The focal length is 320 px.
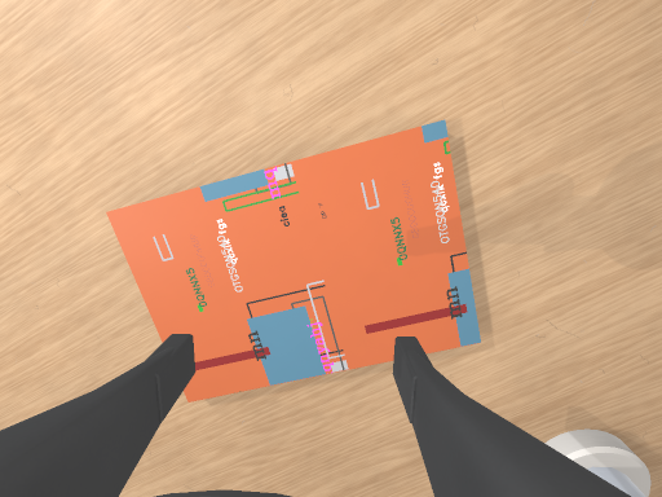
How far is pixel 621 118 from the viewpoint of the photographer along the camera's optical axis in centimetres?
21.0

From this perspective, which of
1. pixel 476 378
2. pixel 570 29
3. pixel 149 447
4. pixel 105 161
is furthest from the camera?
pixel 149 447

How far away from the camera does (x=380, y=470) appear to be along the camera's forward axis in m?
0.290

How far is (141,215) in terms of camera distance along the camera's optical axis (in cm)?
22.2

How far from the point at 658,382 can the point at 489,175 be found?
0.223 meters

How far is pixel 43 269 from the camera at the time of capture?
251mm

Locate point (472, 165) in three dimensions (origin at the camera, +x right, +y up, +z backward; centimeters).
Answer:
(9.7, 5.7, -22.0)

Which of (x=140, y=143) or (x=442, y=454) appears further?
(x=140, y=143)

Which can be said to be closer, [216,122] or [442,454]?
[442,454]

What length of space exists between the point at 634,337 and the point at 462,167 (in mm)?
192

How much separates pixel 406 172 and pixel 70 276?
0.874 ft

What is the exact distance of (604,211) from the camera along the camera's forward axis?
8.86 inches

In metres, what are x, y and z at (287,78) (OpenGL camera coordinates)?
(-0.028, 0.111, -0.210)

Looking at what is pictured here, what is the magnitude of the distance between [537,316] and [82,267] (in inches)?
13.93

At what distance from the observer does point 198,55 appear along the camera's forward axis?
20.9 cm

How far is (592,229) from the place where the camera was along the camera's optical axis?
22.8cm

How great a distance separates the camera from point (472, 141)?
0.709ft

